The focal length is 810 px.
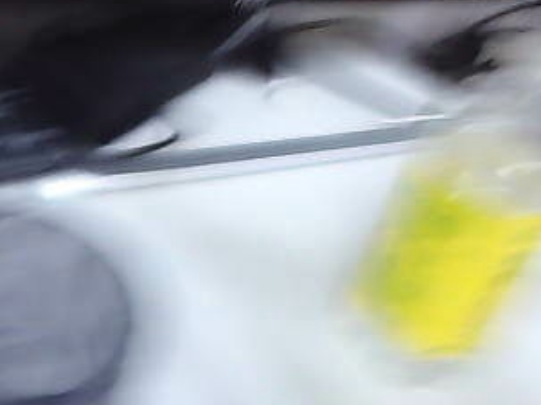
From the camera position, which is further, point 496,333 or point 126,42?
point 126,42

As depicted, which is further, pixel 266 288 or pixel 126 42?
pixel 126 42

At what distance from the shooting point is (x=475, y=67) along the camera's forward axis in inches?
27.92

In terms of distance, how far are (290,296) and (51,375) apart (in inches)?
6.15

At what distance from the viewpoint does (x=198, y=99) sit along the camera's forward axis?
0.52 m

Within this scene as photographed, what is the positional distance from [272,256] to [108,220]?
85 mm

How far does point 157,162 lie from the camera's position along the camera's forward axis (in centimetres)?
44.2

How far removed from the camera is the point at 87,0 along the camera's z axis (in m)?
0.40

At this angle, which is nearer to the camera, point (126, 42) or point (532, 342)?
point (532, 342)

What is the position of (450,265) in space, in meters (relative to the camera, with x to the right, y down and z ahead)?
(0.068, 0.024, 0.314)

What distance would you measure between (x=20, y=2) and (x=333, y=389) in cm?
22.9

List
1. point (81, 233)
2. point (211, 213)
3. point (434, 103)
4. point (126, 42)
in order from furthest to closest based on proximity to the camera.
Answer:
point (434, 103) → point (126, 42) → point (211, 213) → point (81, 233)

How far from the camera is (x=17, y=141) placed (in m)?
0.38

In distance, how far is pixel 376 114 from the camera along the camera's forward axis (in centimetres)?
58.3

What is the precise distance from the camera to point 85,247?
246 millimetres

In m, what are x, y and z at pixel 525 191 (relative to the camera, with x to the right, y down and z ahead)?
(0.091, -0.004, 0.300)

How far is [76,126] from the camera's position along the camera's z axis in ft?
1.37

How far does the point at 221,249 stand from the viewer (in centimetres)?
40.8

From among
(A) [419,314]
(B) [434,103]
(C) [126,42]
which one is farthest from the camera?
(B) [434,103]

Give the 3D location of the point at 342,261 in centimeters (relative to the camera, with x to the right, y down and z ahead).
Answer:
(3.8, 3.1, 43.0)

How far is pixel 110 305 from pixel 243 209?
196mm

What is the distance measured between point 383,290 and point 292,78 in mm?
283

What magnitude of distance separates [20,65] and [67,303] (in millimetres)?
222
